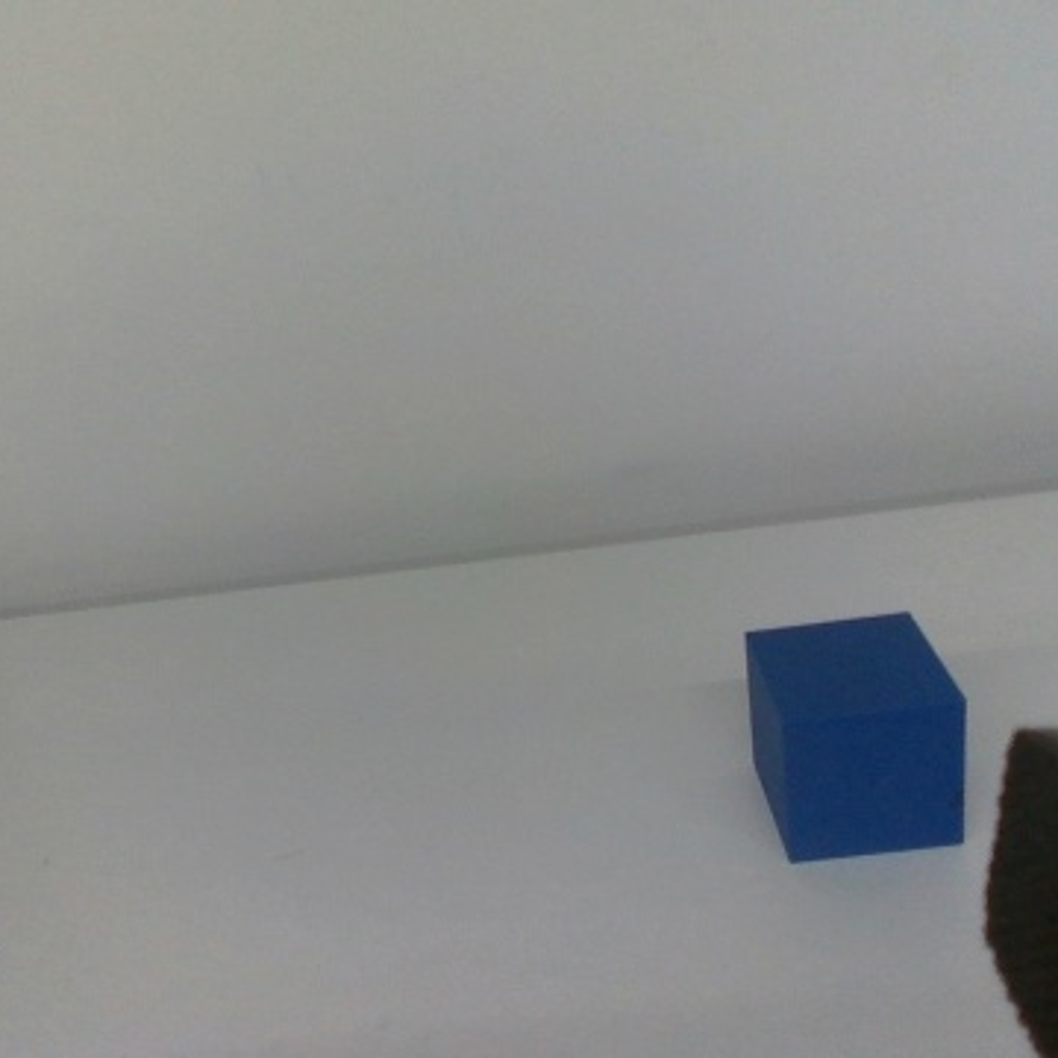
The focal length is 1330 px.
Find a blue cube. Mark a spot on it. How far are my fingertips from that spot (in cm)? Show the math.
Where the fingertips would meet: pixel (472, 876), depth: about 11.9 cm
Blue cube: pixel (856, 703), depth: about 37.1 cm
Ahead = object depth - fingertip depth = 37.1 - 11.9 = 25.2 cm
Right of the fingertips: about 11.5 cm
Down from the fingertips: about 1.7 cm
Distance = sqrt(ahead^2 + right^2 + down^2) = sqrt(25.2^2 + 11.5^2 + 1.7^2) = 27.8 cm
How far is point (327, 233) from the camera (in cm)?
58.2
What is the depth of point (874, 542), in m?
0.56
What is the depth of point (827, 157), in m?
0.57
